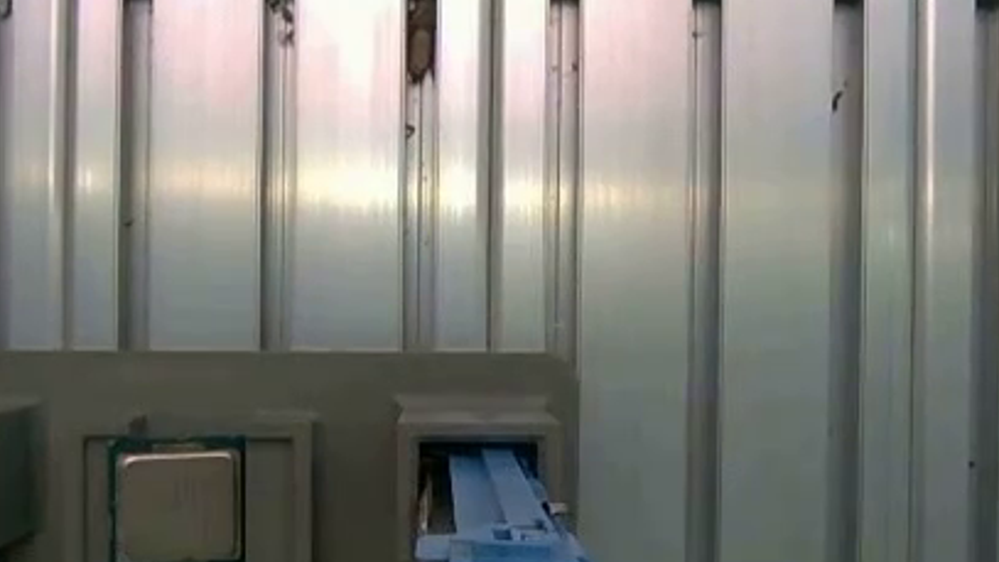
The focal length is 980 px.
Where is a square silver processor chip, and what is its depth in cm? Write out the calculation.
Location: (177, 494)
Opposite edges: (114, 509), (239, 509)
Apparent span = 239 - 114 = 125 px
Physical span: about 3.2 cm
Depth = focal length * physical span / apparent span = 980 * 3.2 / 125 = 25.1 cm
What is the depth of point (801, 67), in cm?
27.3
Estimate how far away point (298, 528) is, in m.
0.26
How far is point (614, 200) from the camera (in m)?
0.27
